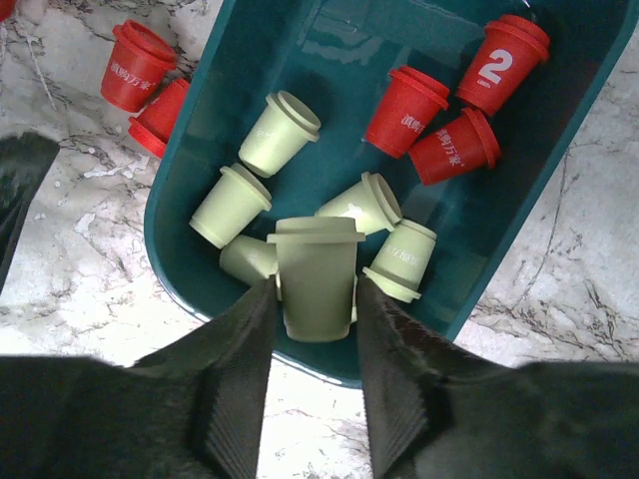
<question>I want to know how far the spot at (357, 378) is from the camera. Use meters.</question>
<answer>0.197</answer>
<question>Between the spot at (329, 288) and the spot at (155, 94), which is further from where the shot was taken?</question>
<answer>spot at (155, 94)</answer>
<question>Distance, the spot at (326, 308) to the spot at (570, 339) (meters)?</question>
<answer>0.197</answer>
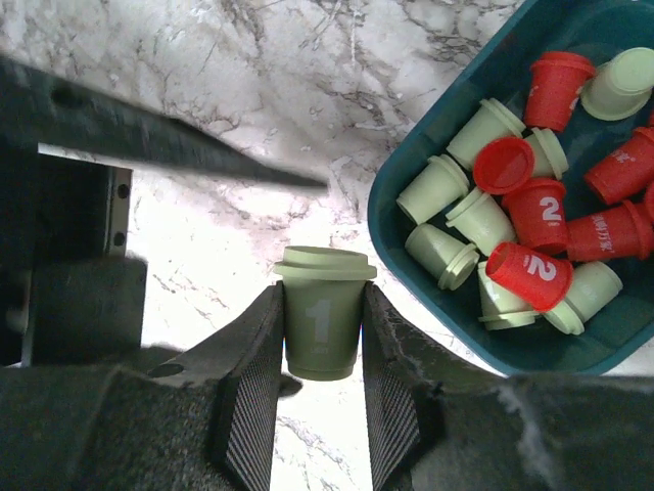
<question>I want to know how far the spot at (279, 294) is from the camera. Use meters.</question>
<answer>0.129</answer>
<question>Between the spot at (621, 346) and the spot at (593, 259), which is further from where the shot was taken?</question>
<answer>spot at (593, 259)</answer>
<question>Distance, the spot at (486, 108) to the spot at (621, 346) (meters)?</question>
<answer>0.157</answer>
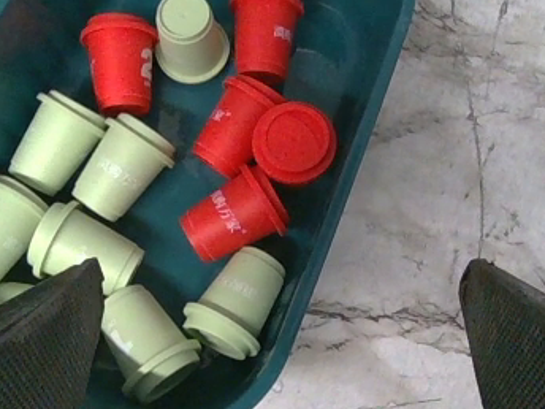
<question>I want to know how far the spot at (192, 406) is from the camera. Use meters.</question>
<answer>0.254</answer>
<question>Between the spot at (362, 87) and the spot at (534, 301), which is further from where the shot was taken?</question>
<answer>spot at (362, 87)</answer>
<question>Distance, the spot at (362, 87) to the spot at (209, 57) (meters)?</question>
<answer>0.075</answer>
